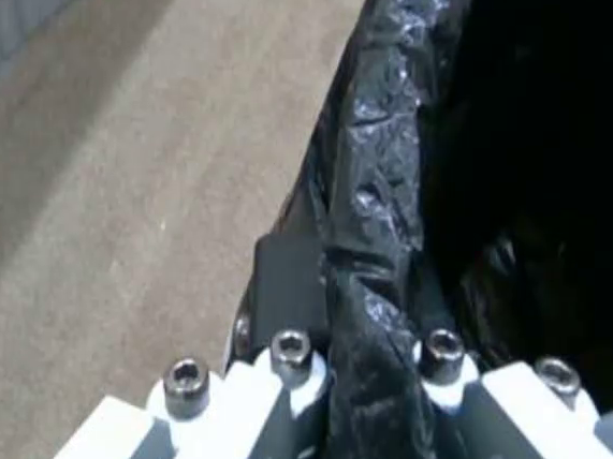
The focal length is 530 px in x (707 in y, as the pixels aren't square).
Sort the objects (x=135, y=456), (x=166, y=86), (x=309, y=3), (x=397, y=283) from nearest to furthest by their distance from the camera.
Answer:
1. (x=135, y=456)
2. (x=397, y=283)
3. (x=166, y=86)
4. (x=309, y=3)

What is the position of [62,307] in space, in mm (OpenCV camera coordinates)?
(-236, 56, 500)

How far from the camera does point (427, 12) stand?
0.400 ft

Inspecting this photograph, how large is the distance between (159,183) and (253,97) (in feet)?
0.516

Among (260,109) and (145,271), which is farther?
(260,109)

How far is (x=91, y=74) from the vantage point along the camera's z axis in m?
0.632

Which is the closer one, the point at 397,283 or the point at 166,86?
the point at 397,283

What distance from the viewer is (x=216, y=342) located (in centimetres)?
51.7

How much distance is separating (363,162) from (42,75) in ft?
2.026

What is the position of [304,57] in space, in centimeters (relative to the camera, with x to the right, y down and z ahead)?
(-0.3, -17.8, 72.0)

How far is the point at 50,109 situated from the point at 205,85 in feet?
0.604

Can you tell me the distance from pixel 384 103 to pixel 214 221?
1.568 feet

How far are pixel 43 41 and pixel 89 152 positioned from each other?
15.0 cm

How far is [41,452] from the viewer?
0.441 metres

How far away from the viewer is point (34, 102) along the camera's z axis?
59.6 cm

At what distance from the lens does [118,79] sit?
637 millimetres

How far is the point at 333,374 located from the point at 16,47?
0.655m

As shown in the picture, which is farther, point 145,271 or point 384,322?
point 145,271

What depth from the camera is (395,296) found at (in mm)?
98

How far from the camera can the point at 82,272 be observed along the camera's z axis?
519 mm

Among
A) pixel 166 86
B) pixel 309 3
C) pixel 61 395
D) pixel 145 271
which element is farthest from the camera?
pixel 309 3

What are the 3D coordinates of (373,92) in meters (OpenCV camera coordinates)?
(0.014, -0.022, 0.115)

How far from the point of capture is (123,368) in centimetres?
48.7
